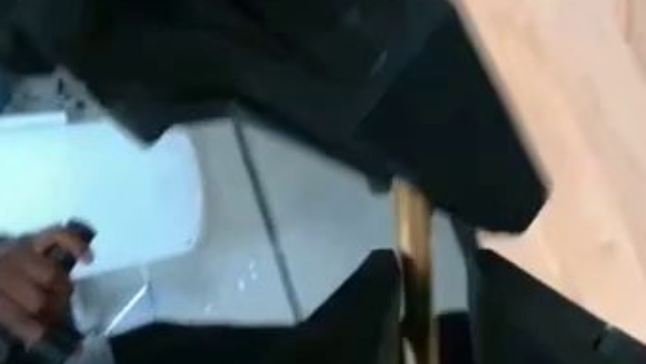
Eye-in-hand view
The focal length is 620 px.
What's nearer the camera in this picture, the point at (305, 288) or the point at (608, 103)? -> the point at (608, 103)
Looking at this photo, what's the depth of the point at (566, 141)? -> 33.2cm
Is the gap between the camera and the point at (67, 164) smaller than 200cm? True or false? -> false
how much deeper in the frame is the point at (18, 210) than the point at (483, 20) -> 242.1cm
